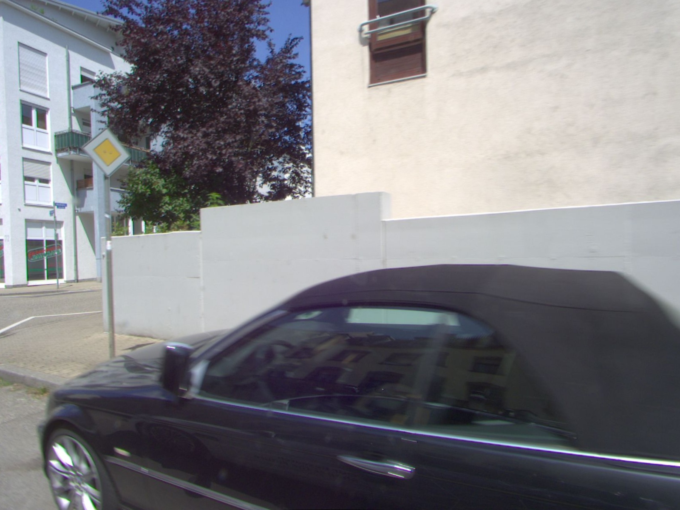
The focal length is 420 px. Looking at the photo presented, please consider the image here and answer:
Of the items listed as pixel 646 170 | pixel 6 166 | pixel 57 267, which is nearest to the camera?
pixel 646 170

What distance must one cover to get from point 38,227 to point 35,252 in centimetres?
132

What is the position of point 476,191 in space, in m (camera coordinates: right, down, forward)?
(2.07, -0.92, 6.38)

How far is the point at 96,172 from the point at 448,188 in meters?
22.4

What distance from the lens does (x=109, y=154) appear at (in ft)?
16.6

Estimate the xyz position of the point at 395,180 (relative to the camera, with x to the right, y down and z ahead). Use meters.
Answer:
(0.90, -1.17, 6.87)

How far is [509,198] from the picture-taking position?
619cm

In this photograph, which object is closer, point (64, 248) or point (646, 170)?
point (646, 170)

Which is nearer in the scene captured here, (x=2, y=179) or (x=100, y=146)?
(x=100, y=146)

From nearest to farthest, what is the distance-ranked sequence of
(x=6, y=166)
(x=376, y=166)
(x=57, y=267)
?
(x=376, y=166)
(x=6, y=166)
(x=57, y=267)

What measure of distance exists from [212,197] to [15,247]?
1720 centimetres

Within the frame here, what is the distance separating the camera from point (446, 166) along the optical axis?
6541 millimetres

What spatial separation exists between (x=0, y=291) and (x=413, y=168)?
19572mm

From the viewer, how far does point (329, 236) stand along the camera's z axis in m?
5.26

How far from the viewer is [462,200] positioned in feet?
21.2

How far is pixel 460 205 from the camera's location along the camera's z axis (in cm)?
648

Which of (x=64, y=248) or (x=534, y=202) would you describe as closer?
(x=534, y=202)

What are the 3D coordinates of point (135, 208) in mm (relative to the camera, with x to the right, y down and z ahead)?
(-4447, -977, 9024)

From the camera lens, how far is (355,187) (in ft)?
23.5

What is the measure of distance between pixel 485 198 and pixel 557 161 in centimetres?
104

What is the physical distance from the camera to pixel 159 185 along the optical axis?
869 cm

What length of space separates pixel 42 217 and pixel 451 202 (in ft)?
75.4

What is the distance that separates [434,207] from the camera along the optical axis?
662 cm
